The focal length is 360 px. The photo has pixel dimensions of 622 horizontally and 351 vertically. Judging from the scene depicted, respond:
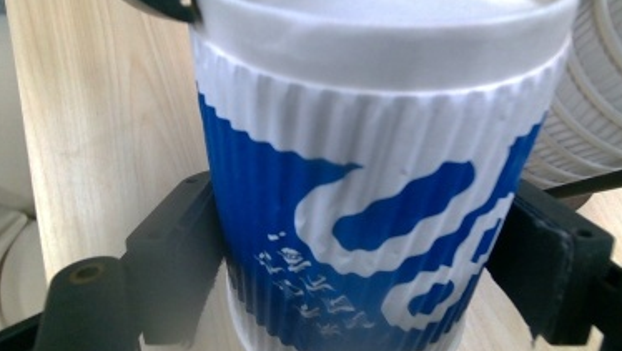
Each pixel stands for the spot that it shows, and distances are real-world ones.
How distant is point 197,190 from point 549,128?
14.2cm

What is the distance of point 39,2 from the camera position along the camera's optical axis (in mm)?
233

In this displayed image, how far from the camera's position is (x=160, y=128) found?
0.711 ft

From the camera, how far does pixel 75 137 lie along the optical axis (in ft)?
0.701

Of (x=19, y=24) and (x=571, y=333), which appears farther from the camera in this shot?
(x=19, y=24)

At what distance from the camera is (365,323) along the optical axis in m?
0.061

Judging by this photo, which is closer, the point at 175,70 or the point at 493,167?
the point at 493,167

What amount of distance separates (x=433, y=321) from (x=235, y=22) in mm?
58

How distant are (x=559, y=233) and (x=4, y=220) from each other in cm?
40.4

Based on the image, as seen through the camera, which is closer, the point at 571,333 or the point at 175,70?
the point at 571,333

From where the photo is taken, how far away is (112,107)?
0.717 ft

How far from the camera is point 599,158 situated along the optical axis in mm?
137

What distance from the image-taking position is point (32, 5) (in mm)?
232

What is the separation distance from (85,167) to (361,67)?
0.718 ft

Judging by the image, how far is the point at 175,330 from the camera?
2.47 inches

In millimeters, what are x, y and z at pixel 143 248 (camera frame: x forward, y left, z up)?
(57, 26, -12)

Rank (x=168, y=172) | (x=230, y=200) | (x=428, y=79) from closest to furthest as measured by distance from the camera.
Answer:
(x=428, y=79) < (x=230, y=200) < (x=168, y=172)

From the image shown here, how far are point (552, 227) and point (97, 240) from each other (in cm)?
21.4

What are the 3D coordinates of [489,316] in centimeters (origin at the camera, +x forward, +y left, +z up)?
(19.9, -9.9, -7.8)

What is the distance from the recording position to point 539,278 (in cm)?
6.3

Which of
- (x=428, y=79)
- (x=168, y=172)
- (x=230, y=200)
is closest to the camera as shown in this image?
(x=428, y=79)

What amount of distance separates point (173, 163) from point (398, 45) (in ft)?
0.644

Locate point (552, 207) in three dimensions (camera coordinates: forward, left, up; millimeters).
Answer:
(67, -45, -6)
